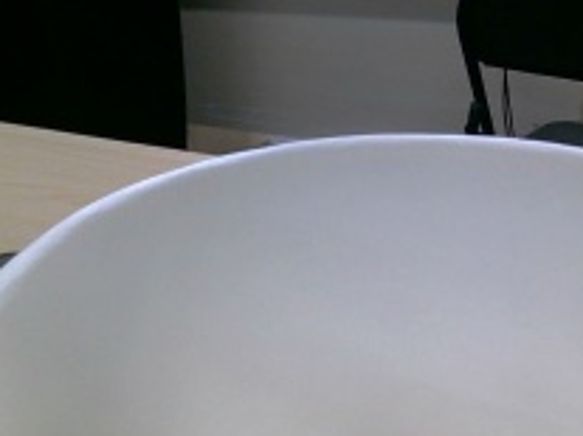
### Kindly provide the distance between the surface at column 176, row 122 and the surface at column 437, row 288.
A: 91.0cm
B: 59.3cm
C: 214.7cm
D: 139.8cm
D

### I'm trying to figure out if the surface at column 176, row 122 or the surface at column 437, row 288 is closer to the camera. Which?
A: the surface at column 437, row 288
B: the surface at column 176, row 122
A

### Which one is closer up, the surface at column 474, row 46 or the surface at column 381, row 63?
A: the surface at column 474, row 46
B: the surface at column 381, row 63
A

### Seen from the camera, which is farther off, the surface at column 460, row 63 or the surface at column 525, row 54?
A: the surface at column 525, row 54
B: the surface at column 460, row 63
B

### depth from camera for the surface at column 285, row 364
A: 9.3cm
B: 64.0cm
C: 17.7cm
D: 33.7cm
A

